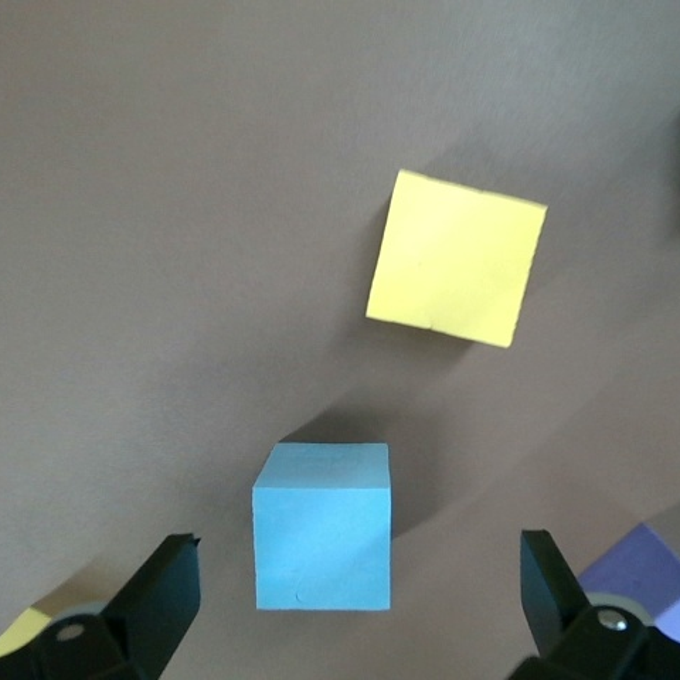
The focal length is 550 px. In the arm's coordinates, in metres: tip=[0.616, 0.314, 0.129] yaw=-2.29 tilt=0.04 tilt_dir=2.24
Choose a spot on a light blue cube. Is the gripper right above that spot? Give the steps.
Light blue cube: at (322, 495)
Spot straight below the gripper: (374, 415)
Offset right in the image ~ -0.022 m
Offset up in the image ~ -0.018 m
Image right, in the arm's axes = (cos(yaw), sin(yaw)) = (cos(-2.29), sin(-2.29)) = (-0.659, -0.752)
Image up, in the arm's axes = (-sin(yaw), cos(yaw)) = (0.752, -0.659)
Move = offset right * image right + offset up * image up = -0.022 * (-0.659, -0.752) + (-0.018) * (0.752, -0.659) = (0.001, 0.028) m
Target = tip + move = (0.616, 0.314) + (0.001, 0.028) = (0.617, 0.342) m
Distance to move = sqrt(0.001**2 + 0.028**2) = 0.028 m
Lined up (within 0.02 m)? 0.028 >= 0.02, so no
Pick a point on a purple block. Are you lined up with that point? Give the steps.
Purple block: at (639, 570)
Spot straight below the gripper: (374, 415)
Offset right in the image ~ 0.139 m
Offset up in the image ~ -0.079 m
Image right, in the arm's axes = (cos(yaw), sin(yaw)) = (cos(-2.29), sin(-2.29)) = (-0.659, -0.752)
Image up, in the arm's axes = (-sin(yaw), cos(yaw)) = (0.752, -0.659)
Move = offset right * image right + offset up * image up = 0.139 * (-0.659, -0.752) + (-0.079) * (0.752, -0.659) = (-0.151, -0.052) m
Target = tip + move = (0.616, 0.314) + (-0.151, -0.052) = (0.465, 0.262) m
Distance to move = sqrt((-0.151)**2 + (-0.052)**2) = 0.160 m
Lined up (within 0.02 m)? 0.160 >= 0.02, so no
